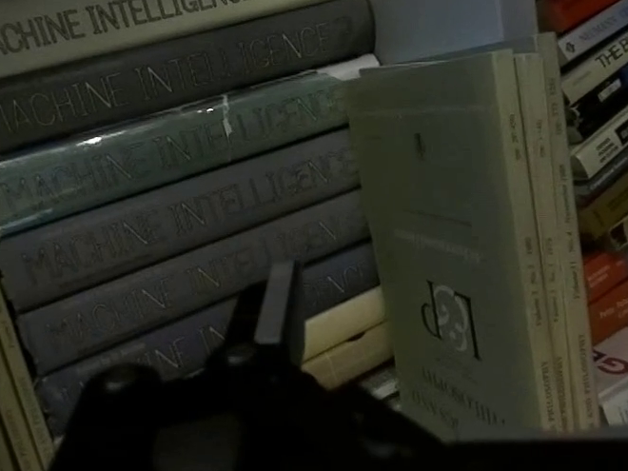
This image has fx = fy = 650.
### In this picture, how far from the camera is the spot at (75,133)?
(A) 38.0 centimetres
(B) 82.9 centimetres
(A)

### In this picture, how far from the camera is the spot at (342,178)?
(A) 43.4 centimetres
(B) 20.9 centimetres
(A)

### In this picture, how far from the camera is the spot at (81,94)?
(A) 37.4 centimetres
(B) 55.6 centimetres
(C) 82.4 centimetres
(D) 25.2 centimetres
(A)

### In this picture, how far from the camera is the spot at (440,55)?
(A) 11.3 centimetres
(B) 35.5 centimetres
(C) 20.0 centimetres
(B)

